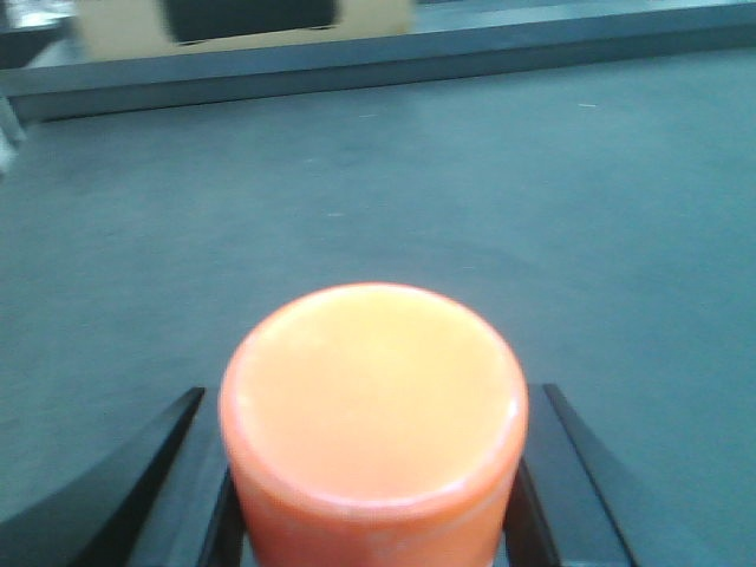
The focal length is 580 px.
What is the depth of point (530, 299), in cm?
58.5
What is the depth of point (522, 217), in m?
0.675
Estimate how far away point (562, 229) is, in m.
0.659
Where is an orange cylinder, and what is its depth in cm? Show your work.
Location: (373, 401)
Opposite edges: (221, 425), (526, 425)
Size in pixels = 526 - 221 = 305 px
True size ~ 4.6 cm
Distance = focal length * true size / size in pixels = 580 * 4.6 / 305 = 8.7 cm
